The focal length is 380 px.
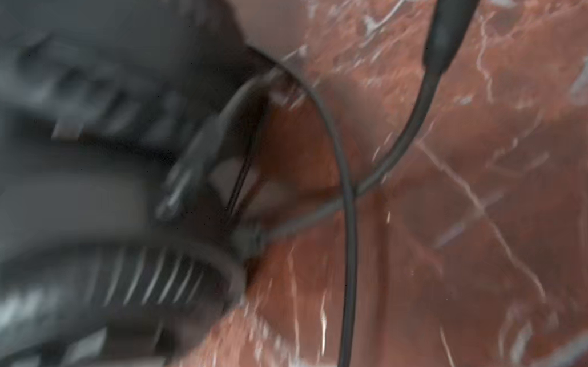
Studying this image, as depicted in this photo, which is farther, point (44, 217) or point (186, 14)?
point (186, 14)

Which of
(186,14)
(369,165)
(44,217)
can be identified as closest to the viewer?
(44,217)

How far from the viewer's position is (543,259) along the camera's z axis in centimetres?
10.8

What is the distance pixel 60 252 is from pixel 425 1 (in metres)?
0.14

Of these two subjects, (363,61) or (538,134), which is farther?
(363,61)

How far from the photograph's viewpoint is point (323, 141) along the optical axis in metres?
0.16

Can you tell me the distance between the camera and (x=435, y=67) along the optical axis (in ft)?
0.33

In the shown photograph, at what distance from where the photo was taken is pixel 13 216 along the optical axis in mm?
94

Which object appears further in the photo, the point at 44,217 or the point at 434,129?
the point at 434,129

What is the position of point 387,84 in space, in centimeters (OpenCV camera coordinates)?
(3.6, -3.3, 14.7)

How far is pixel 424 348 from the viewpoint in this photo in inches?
4.80

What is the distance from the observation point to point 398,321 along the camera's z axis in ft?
0.42

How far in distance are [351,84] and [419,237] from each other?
0.205 feet

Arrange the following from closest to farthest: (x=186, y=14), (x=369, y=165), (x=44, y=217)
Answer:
1. (x=44, y=217)
2. (x=186, y=14)
3. (x=369, y=165)

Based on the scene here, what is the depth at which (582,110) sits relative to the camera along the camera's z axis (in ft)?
0.36

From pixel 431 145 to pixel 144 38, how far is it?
0.09 m

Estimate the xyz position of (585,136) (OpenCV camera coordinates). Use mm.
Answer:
(87, -13, 108)

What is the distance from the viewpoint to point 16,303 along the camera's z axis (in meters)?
0.10

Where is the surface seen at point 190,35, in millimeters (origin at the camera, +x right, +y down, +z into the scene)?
(-27, -36, 115)

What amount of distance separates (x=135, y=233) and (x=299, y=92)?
3.63 inches

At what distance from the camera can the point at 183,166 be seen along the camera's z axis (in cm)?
10.5

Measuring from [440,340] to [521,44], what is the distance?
94mm

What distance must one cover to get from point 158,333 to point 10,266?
0.133 feet
